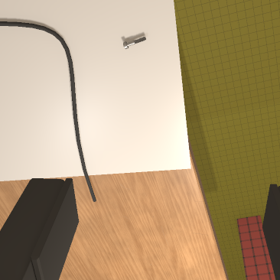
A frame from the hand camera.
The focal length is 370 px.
Query: Estimate how far from the lens the spot at pixel column 232, row 57 is. I need it in centimetres.
Result: 132.2cm.
Query: Estimate how far from the lens the bolt seen at column 133, row 42 is. I need it in centimetres.
Result: 40.1cm.
Query: Estimate how far from the lens the spot at pixel column 18, row 152 is. I need it in centimetres.
Result: 50.8cm.
